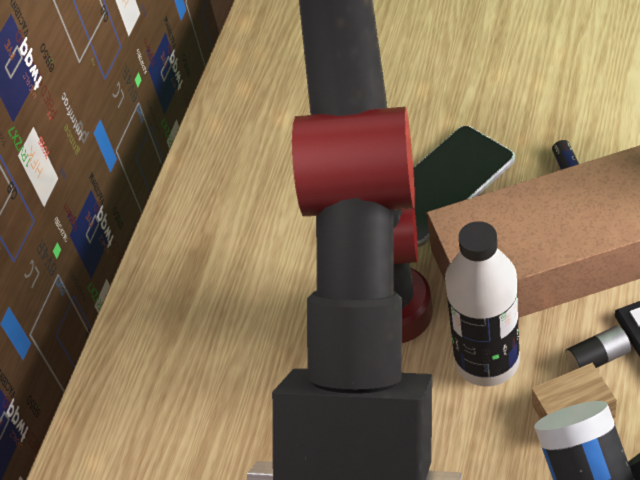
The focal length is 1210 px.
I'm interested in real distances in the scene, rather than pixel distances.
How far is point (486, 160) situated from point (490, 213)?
0.12 meters

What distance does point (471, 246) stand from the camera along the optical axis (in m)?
0.94

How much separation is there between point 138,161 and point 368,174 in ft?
2.67

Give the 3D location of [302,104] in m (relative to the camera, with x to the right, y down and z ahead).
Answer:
(-0.019, -0.147, 1.312)

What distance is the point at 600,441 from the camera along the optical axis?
866mm

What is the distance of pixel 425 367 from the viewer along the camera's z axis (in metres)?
1.08

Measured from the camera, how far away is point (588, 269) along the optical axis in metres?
1.07

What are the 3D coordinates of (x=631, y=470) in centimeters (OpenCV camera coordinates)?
(23.6, 17.4, 91.3)

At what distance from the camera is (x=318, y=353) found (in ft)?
2.08

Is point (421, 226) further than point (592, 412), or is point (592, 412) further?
point (421, 226)

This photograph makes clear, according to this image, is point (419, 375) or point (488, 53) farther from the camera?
point (488, 53)

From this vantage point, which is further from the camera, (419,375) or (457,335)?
(457,335)

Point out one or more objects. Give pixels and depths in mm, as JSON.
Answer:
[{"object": "phone", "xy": [456, 173], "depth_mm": 1208}, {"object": "bottle", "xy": [483, 308], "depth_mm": 968}]

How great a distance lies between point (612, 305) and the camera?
109.4 centimetres

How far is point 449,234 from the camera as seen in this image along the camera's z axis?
1.10 m

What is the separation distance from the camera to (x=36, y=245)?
1182 mm

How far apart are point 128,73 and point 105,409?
0.41m

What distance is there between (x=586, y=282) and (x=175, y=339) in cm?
38.5
